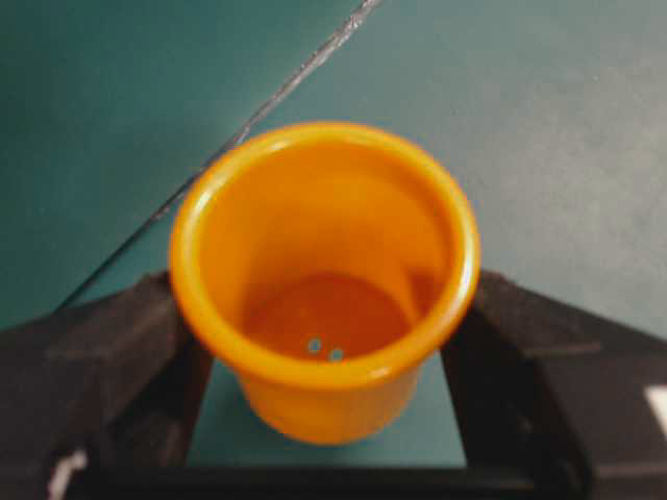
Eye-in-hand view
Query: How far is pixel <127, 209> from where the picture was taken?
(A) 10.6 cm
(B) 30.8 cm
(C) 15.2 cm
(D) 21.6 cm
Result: (D) 21.6 cm
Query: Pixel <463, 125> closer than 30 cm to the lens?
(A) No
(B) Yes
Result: (B) Yes
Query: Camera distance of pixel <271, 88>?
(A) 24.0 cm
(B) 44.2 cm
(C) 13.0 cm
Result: (A) 24.0 cm
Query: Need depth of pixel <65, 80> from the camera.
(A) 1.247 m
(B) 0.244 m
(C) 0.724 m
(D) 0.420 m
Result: (B) 0.244 m
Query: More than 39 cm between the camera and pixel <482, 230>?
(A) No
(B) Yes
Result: (A) No
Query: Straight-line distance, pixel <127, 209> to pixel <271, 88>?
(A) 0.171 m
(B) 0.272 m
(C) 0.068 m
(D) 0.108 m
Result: (C) 0.068 m
